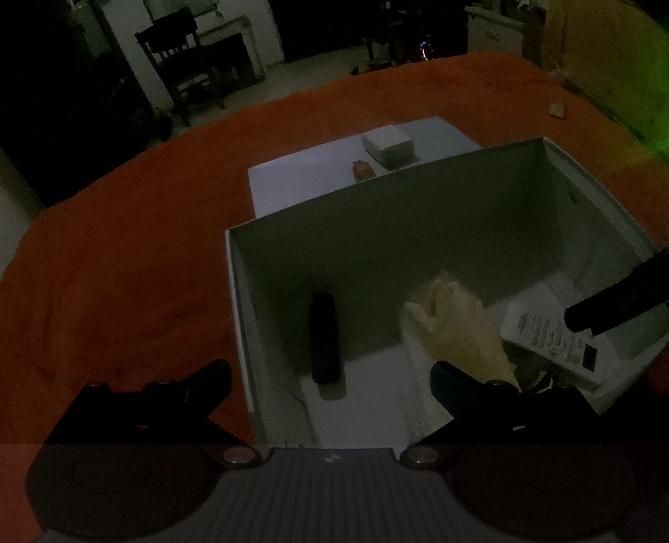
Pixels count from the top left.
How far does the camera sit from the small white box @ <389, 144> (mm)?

approximately 391 millimetres

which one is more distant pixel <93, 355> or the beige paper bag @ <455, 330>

pixel <93, 355>

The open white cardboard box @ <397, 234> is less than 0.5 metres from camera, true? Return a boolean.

true

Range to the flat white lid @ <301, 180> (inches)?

approximately 16.3 inches

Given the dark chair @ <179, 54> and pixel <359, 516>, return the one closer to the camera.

pixel <359, 516>

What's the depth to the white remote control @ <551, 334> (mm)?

approximately 245 millimetres

